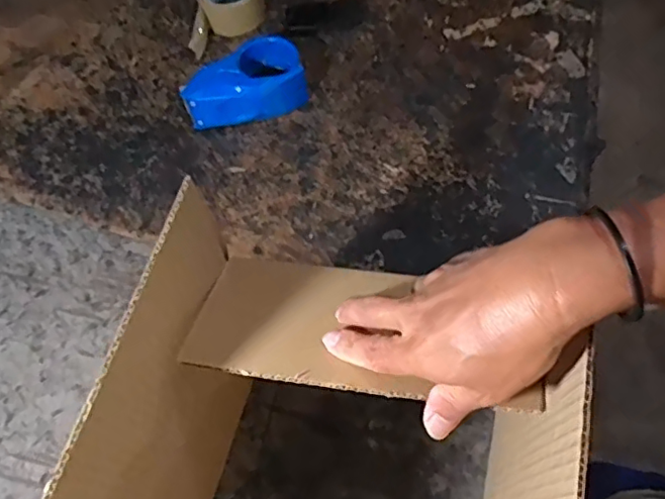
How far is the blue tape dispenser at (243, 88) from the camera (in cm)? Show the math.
Edges: (184, 105), (302, 63)
Physical size ≈ 15.7 cm
Size in pixels = √((302 − 184)² + (105 − 63)²) = 125 px
Focal length ≈ 590 px
Distance from the camera = focal length × physical size ÷ size in pixels = 590 × 15.7 ÷ 125 = 74.1 cm
